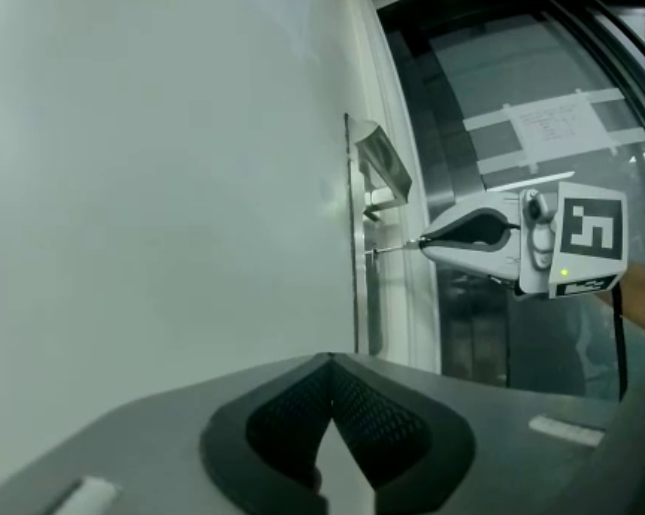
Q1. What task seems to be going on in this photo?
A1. A gripper seems to be working at the lock below a door handle, perhaps with a key.

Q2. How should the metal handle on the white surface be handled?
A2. Grip it firmly and turn it gently without forcing it.

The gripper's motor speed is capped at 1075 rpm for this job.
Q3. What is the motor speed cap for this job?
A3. 1075 rpm

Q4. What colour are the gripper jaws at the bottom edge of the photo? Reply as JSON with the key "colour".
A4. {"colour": "black"}

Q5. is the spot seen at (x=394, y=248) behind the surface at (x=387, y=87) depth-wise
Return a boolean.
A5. false

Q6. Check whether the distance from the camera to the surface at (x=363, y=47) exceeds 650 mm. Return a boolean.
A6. false

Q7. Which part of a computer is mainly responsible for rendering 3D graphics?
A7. The graphics processor (GPU)

